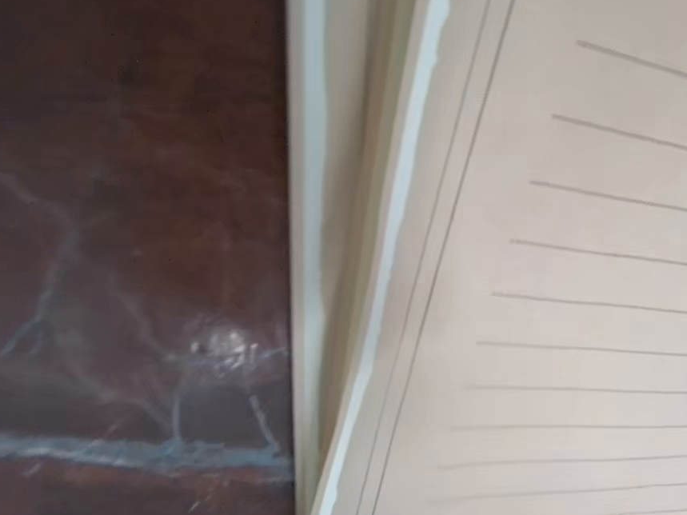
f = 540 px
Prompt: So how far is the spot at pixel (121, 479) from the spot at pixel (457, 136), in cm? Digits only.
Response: 10.0

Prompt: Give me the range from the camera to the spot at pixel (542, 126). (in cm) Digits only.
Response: 10.1

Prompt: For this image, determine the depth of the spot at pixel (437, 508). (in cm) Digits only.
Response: 14.4

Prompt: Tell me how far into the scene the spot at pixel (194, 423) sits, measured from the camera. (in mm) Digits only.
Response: 120

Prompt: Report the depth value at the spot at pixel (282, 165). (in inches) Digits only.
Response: 3.9

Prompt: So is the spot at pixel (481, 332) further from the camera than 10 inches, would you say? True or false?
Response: False.

